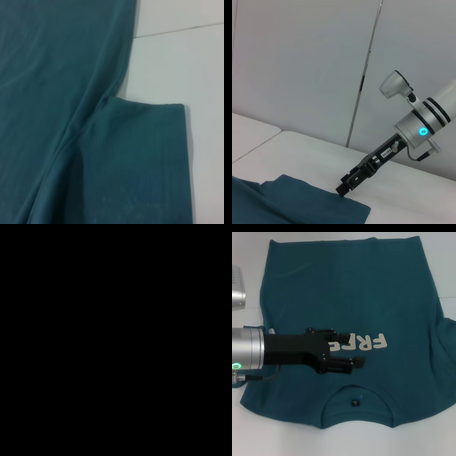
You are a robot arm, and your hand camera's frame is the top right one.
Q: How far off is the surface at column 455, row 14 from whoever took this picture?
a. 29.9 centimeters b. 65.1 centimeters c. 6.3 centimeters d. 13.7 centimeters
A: b. 65.1 centimeters
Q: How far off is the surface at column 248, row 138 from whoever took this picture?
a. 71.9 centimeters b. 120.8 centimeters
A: a. 71.9 centimeters
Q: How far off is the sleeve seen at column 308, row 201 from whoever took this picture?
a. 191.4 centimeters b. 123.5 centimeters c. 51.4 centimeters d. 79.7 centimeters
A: c. 51.4 centimeters
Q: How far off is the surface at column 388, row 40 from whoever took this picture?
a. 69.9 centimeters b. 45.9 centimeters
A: a. 69.9 centimeters
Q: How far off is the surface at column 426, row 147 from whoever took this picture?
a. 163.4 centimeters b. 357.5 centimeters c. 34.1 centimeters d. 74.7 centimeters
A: d. 74.7 centimeters
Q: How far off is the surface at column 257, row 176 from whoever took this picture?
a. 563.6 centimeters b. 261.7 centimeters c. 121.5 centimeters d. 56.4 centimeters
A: d. 56.4 centimeters
